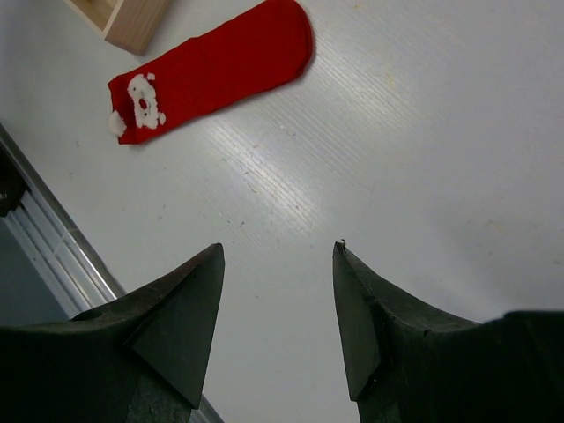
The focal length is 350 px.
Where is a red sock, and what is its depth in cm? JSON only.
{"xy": [259, 50], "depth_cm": 32.5}
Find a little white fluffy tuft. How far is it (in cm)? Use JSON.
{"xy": [116, 125], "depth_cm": 38.5}
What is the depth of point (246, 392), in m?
0.362
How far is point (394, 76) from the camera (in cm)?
28.5
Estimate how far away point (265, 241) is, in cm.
34.2
